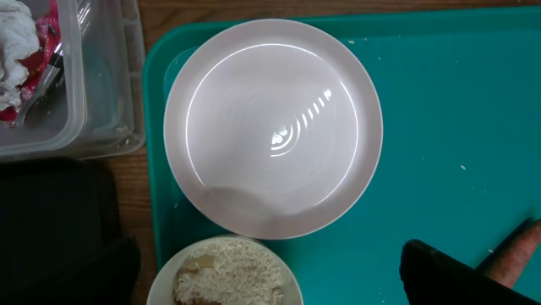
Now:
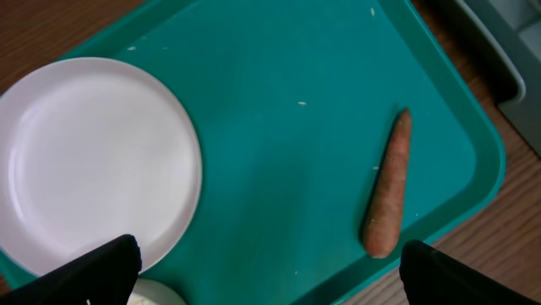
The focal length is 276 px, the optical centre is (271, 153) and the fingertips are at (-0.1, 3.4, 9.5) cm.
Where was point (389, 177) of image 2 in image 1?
[507, 267]
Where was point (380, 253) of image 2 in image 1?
out of view
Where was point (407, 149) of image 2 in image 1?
[532, 252]
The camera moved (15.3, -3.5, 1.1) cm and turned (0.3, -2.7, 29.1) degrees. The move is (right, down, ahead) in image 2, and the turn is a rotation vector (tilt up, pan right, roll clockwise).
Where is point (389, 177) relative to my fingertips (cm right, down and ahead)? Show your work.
In image 1: (507, 267)
Lens distortion: small
Corrected for the turn = (507, 267) rotated by (-0.3, 2.7, -29.1) degrees = (558, 135)
Disparity in x = 558 - 389 = 169 px
Pixels from centre = 558 - 271 = 287 px
Depth = (focal length · move right - pixels from centre · move ahead) / disparity = (276 · 15.3 - 287 · 1.1) / 169 = (4222.8 - 315.7) / 169 = 3907.1 / 169 = 23.1 cm
Right of the camera = (x - centre x) · depth / focal length = (389 - 271) · 23.1 / 276 = 9.9 cm
Down from the camera = (y - centre y) · depth / focal length = (177 - 153) · 23.1 / 276 = 2.0 cm
Offset = (right, down, depth) - fingertips = (9.9, 2.0, 23.1) - (-0.1, 3.4, 9.5) = (10.0, -1.4, 13.6) cm
Is that point where the fingertips would close? no
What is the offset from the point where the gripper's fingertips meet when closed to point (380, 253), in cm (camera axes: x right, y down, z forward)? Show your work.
In image 1: out of view, so can't triangulate
Depth ≈ 21.9 cm
Right of the camera ≈ 8.8 cm
Down from the camera ≈ 8.0 cm
Offset = (right, down, depth) - fingertips = (8.8, 8.0, 21.9) - (-0.1, 3.4, 9.5) = (8.9, 4.6, 12.4) cm
Is that point where the fingertips would close? no
